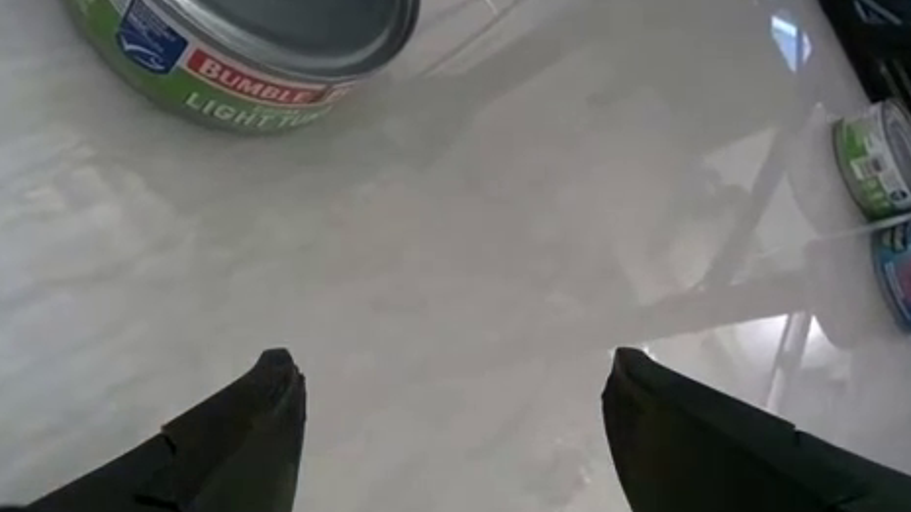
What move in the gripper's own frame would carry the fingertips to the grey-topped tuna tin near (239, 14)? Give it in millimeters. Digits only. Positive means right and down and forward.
(-44, -61, 51)
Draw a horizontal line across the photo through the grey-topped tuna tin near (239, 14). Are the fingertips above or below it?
below
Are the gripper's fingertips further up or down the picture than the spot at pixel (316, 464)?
up
